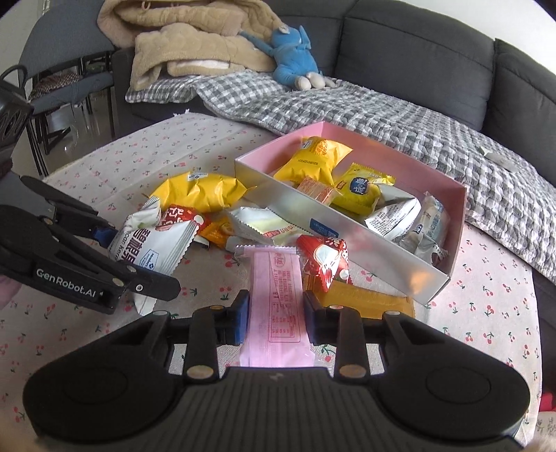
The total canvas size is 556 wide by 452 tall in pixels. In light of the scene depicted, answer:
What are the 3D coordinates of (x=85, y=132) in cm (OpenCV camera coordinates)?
(-161.4, -87.9, 161.7)

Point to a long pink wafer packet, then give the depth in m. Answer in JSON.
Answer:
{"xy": [276, 296], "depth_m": 0.133}

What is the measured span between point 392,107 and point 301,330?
66.2 centimetres

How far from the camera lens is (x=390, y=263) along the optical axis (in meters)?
0.213

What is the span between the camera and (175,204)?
9.41 inches

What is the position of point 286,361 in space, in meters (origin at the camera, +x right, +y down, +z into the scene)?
(0.005, 0.057, 0.108)

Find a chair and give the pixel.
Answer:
(59, 63)

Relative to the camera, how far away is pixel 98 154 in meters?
0.389

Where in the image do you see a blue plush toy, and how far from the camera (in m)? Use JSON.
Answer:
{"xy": [295, 52], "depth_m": 0.650}

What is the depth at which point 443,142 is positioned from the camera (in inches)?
14.03

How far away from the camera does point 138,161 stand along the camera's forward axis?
375 mm

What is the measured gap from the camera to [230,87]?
55.1cm

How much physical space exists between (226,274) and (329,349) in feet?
0.347

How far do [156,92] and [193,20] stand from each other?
327 mm

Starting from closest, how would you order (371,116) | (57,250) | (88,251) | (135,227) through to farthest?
(57,250)
(88,251)
(135,227)
(371,116)

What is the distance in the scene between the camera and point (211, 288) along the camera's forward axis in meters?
0.208

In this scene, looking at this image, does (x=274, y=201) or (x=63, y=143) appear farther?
(x=63, y=143)

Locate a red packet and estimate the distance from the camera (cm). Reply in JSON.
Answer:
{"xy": [323, 259], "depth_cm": 20.1}

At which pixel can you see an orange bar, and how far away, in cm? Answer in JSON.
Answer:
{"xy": [372, 301], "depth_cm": 19.8}

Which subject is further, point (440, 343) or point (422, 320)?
point (422, 320)

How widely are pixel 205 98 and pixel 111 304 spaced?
0.554 m

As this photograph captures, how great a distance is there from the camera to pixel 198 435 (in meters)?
0.036
